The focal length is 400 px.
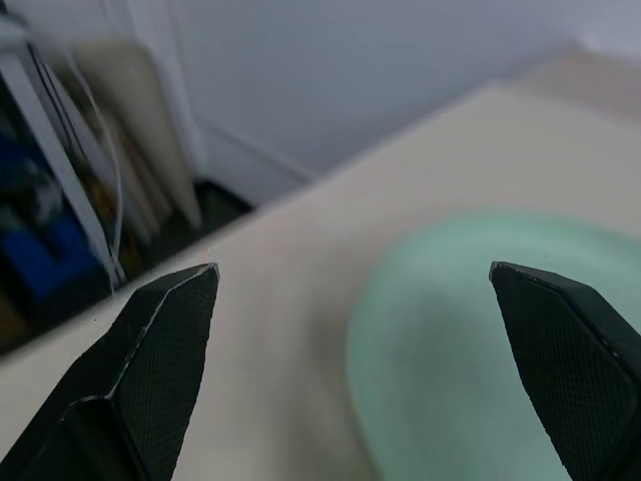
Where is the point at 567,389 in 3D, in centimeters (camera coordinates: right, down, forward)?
(4.5, 2.7, 7.1)

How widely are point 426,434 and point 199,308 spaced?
0.337 feet

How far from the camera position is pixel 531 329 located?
83mm

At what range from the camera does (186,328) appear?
0.081 metres

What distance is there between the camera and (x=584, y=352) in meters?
0.067

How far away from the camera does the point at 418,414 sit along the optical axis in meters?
0.150

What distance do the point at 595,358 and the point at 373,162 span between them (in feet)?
0.792

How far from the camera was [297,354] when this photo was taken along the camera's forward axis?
6.69 inches

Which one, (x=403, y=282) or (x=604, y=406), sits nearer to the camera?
(x=604, y=406)

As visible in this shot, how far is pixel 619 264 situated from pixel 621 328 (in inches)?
7.29

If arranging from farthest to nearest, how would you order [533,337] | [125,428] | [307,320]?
[307,320]
[533,337]
[125,428]

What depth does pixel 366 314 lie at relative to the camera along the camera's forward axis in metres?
0.186

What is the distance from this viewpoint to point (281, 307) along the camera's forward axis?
189mm

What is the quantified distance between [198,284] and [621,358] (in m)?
0.080

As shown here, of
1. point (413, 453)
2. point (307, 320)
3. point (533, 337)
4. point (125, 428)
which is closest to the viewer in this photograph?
point (125, 428)

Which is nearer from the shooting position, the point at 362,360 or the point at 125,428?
the point at 125,428

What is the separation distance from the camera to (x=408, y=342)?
0.573 ft

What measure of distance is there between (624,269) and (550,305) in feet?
0.590

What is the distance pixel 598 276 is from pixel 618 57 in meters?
0.440

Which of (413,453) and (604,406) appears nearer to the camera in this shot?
(604,406)

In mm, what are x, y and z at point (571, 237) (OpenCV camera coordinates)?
(145, -2, 229)

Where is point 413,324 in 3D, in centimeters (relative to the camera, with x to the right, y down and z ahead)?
(4.2, 3.8, 18.2)

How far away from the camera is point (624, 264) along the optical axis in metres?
0.215
